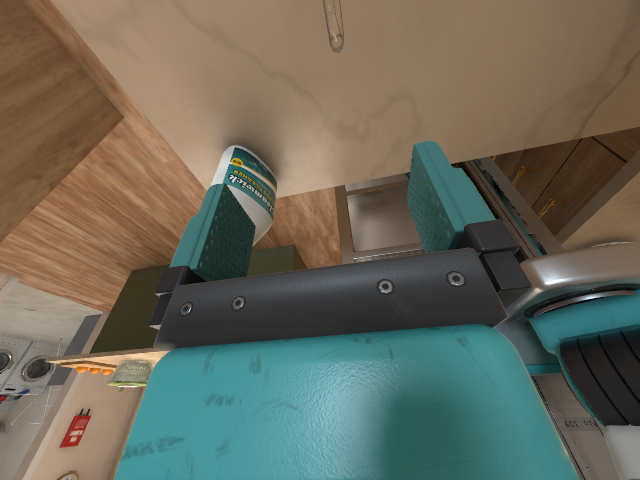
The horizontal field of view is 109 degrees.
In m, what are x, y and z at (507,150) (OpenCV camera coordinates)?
(0.320, -0.153, 0.392)

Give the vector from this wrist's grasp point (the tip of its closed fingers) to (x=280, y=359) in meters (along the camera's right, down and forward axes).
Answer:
(-0.010, 0.056, -0.072)

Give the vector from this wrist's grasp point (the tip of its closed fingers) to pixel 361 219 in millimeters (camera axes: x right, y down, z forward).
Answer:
(164, -54, 783)

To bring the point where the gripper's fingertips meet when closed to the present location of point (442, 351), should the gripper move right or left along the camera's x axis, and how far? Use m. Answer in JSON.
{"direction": "right", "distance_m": 0.026}

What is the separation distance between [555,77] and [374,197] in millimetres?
530

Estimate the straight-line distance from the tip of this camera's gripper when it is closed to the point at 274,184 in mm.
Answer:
294

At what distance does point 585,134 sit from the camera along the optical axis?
372 millimetres

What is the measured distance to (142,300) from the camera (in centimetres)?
216.6

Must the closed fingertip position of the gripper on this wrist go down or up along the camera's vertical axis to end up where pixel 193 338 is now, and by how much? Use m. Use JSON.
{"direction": "down", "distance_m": 0.055}

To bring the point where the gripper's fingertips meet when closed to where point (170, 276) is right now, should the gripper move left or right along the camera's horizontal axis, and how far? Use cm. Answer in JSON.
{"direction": "left", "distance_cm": 5.8}

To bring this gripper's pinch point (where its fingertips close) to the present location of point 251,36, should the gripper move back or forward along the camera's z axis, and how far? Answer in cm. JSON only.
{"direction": "forward", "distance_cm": 13.6}

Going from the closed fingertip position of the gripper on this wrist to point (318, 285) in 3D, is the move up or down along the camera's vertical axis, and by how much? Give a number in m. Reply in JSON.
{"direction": "down", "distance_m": 0.040}

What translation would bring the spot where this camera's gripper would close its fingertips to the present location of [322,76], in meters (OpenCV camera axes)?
(0.003, -0.185, 0.169)

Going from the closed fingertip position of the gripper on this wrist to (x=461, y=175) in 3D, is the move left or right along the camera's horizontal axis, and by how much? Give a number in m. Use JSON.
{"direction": "right", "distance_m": 0.053}

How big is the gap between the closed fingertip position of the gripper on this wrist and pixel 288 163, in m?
0.297

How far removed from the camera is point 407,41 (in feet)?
0.892

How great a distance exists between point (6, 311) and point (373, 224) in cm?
532.1

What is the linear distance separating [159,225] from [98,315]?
2817 mm

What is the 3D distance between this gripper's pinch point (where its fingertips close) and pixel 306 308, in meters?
0.080

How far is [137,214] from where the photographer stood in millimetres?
1777
